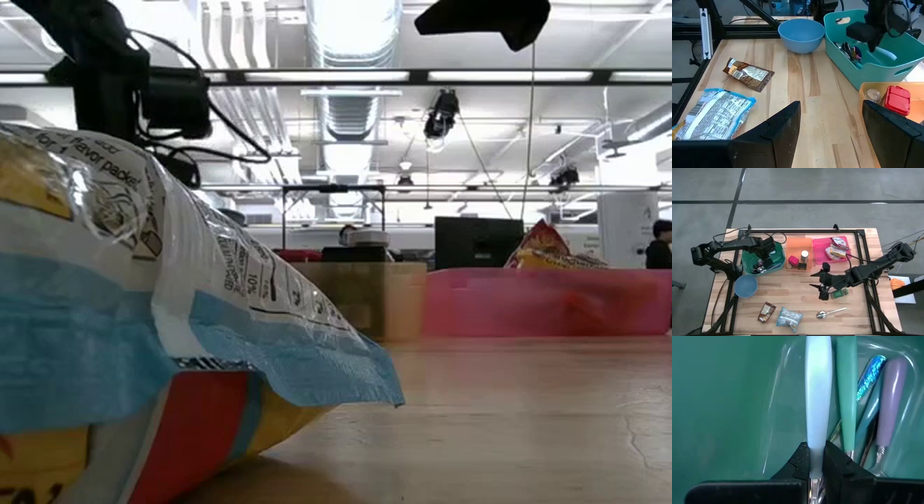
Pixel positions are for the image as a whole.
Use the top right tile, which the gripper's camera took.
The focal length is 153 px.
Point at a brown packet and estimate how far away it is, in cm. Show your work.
Position in the image: (746, 72)
Edges: (726, 63), (767, 82)
Apparent size = sqrt((767 - 726)^2 + (82 - 63)^2) = 45 px
Real size ≈ 12.7 cm
Distance = focal length * real size / apparent size = 153 * 12.7 / 45 = 43.2 cm
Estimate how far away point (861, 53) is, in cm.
54.0
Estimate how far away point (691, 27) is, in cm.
53.8
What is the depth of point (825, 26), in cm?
44.8
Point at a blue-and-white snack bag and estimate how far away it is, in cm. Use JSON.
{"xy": [714, 114], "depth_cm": 27.9}
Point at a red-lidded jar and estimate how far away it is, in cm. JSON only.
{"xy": [897, 101], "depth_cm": 29.9}
